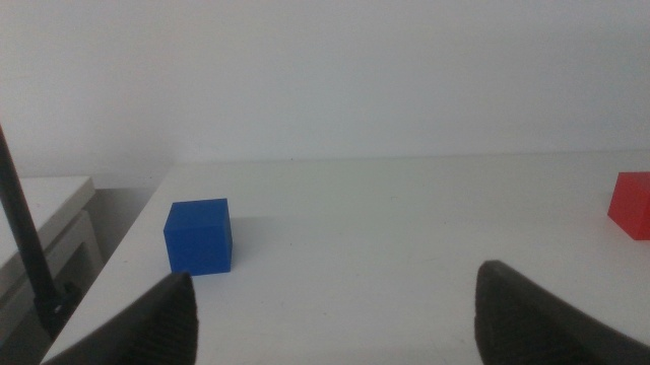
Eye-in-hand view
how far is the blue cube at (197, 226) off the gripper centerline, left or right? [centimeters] left: 11.4
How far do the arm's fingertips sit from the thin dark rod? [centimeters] 39.8
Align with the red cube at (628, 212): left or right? right
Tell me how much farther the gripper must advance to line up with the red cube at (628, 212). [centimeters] 31.1
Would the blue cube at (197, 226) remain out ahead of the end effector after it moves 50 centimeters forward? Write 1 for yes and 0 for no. 0
